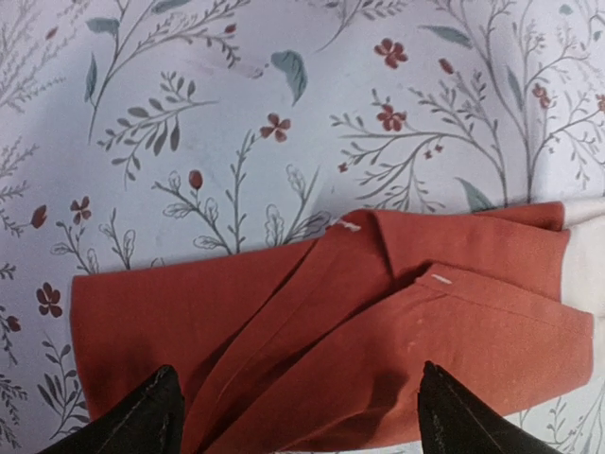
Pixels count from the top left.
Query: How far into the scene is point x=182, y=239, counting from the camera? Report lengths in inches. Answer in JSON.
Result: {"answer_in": 4.8}
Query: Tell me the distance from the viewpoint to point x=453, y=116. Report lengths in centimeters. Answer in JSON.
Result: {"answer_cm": 13.3}
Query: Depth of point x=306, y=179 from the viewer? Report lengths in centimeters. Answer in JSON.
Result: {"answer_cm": 12.6}
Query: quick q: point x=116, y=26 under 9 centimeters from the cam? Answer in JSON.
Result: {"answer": false}
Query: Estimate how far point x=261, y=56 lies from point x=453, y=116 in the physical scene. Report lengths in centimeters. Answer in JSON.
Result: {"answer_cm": 9.2}
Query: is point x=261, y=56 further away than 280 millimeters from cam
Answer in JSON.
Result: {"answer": false}
